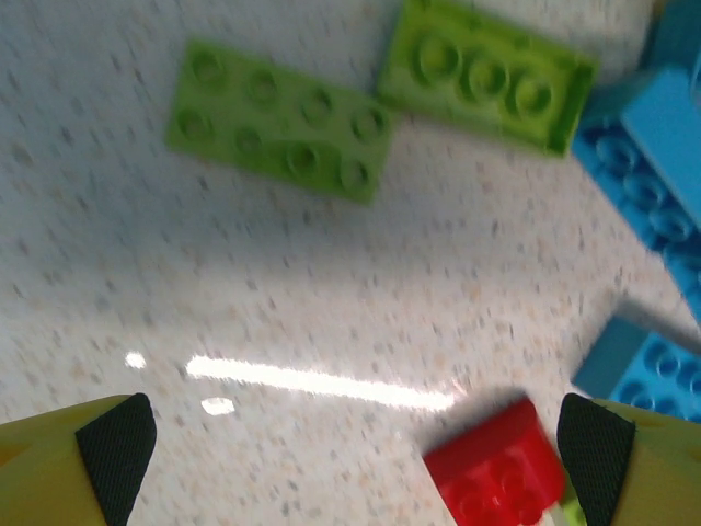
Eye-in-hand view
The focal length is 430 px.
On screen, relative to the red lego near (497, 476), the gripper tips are higher.
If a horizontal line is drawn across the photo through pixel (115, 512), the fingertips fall above it.
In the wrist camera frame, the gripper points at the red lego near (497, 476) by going down.
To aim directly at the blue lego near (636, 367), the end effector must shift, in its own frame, down.
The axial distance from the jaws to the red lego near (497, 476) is 3 centimetres.
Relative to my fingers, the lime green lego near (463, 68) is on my right.
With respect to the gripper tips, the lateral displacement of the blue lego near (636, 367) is 10 centimetres to the right.
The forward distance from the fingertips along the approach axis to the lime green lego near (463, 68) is 7 centimetres.
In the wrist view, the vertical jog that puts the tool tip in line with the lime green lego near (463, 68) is 7 centimetres up.
